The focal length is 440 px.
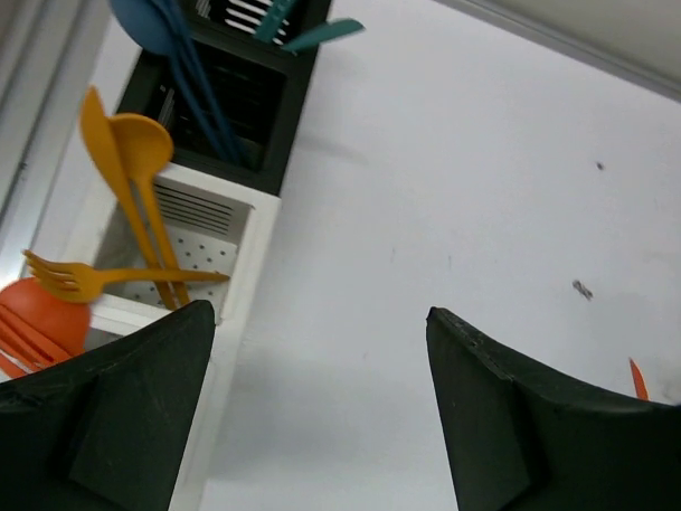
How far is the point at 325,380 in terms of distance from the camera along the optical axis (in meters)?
0.39

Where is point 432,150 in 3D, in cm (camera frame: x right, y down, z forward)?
(10.0, -11.4, 48.0)

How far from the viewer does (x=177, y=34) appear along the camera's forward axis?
0.26 m

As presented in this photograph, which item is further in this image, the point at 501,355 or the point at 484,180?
the point at 484,180

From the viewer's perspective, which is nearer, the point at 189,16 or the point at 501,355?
the point at 501,355

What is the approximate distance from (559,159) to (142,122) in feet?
1.60

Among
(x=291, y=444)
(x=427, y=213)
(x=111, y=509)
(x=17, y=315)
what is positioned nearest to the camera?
(x=111, y=509)

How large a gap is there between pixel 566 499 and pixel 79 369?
88 millimetres

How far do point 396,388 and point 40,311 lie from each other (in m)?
0.30

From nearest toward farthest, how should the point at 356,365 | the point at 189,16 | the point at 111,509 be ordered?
the point at 111,509
the point at 189,16
the point at 356,365

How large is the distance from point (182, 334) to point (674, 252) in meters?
0.65

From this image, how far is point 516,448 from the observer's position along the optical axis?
7.3 cm

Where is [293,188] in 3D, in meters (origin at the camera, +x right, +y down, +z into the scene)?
(-0.045, -0.064, 0.420)

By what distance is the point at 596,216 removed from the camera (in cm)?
53.6

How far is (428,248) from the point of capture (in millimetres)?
452

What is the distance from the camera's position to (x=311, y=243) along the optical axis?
1.357 feet

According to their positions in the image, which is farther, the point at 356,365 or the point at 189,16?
the point at 356,365

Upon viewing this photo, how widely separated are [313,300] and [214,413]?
17.7 centimetres

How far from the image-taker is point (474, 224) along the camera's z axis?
47.6 cm

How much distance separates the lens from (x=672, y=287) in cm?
54.9

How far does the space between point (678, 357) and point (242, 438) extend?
51.8 centimetres

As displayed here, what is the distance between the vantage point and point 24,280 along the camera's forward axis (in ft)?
0.67

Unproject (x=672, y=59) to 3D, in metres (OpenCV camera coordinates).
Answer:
(0.469, -0.276, 0.625)
